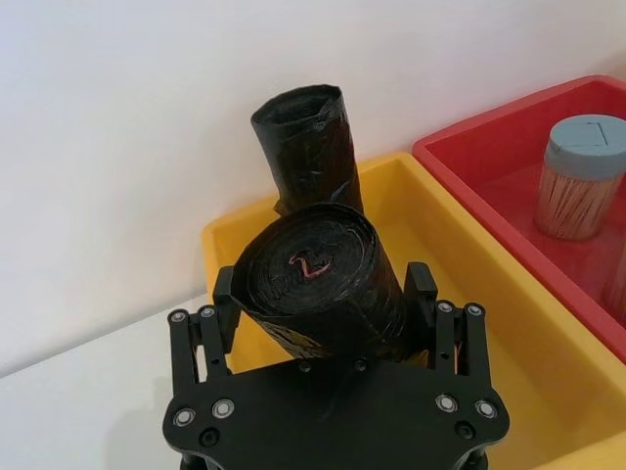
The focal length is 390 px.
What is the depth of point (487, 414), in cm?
9.8
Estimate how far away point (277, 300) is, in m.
0.12
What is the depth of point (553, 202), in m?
0.28
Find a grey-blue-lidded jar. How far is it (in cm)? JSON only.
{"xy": [585, 151], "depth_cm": 24.6}
